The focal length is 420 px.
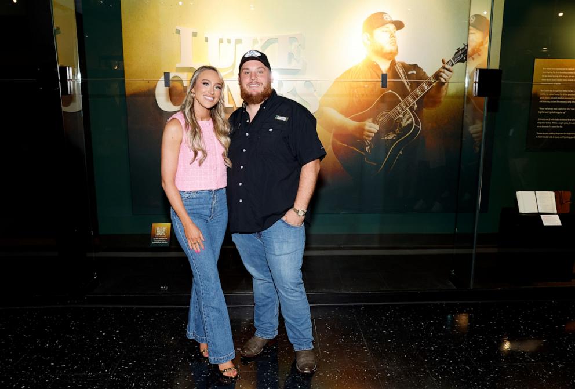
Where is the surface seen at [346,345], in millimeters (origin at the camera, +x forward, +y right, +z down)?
(2572, 356, 916)

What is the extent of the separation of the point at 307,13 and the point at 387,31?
0.71m

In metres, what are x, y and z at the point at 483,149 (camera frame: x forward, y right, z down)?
(3.10, 1.43, -0.33)

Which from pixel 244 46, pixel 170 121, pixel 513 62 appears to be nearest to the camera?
pixel 170 121

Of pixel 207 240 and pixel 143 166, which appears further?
pixel 143 166

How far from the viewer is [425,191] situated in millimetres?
3785

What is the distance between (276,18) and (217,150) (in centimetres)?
186

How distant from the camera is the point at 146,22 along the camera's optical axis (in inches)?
134

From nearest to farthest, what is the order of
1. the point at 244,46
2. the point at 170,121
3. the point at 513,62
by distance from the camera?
the point at 170,121 → the point at 513,62 → the point at 244,46

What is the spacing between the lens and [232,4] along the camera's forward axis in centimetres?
352

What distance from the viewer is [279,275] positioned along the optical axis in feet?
7.42

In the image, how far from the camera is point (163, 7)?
3.41 m

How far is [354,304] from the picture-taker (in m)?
3.10

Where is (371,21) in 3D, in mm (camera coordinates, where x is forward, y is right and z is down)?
(3656, 726, -1487)

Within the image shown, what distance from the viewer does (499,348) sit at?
252cm

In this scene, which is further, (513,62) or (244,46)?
(244,46)

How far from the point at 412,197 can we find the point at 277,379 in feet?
7.11

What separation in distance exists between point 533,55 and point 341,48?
1461 mm

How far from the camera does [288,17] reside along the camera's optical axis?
3.56 metres

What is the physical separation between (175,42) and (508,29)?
2494 mm

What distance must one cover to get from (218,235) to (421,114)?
220 centimetres

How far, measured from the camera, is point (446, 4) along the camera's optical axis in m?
3.58

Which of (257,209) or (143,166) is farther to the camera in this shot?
(143,166)
